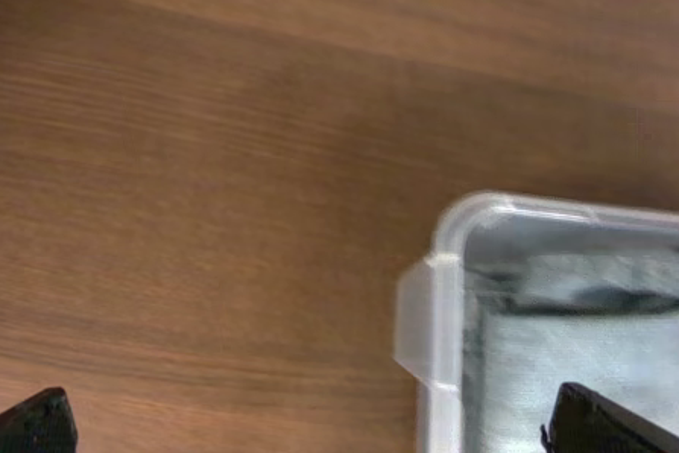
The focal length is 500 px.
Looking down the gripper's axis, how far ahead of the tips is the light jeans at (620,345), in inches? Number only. 4.4
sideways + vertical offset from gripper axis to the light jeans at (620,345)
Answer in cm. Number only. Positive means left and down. [-14.2, 7.3]
